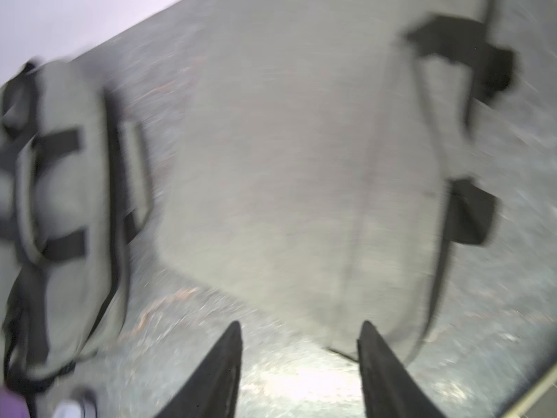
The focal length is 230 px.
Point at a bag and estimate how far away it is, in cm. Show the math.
Location: (56, 193)
Endpoints: (56, 61), (56, 375)
Size in pixels = 375 - 61 = 314 px
Physical size ≈ 40.5 cm
Depth = focal length · physical size / size in pixels = 230 · 40.5 / 314 = 29.7 cm
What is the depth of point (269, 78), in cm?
24.0
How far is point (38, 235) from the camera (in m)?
0.311
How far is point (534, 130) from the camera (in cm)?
20.9
